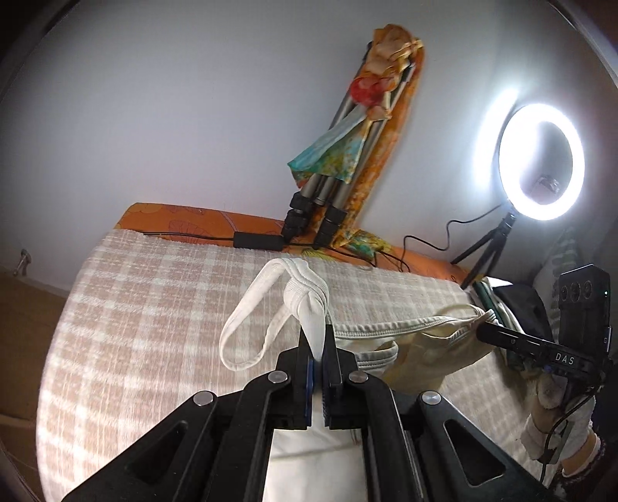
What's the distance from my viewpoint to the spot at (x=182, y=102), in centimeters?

20.6 centimeters

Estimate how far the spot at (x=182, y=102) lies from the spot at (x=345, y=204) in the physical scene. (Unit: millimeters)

260 millimeters

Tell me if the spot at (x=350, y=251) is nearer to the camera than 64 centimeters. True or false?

true

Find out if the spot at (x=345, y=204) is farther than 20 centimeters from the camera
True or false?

true

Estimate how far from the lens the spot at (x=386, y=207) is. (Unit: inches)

15.1 inches

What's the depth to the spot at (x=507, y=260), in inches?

23.2 inches

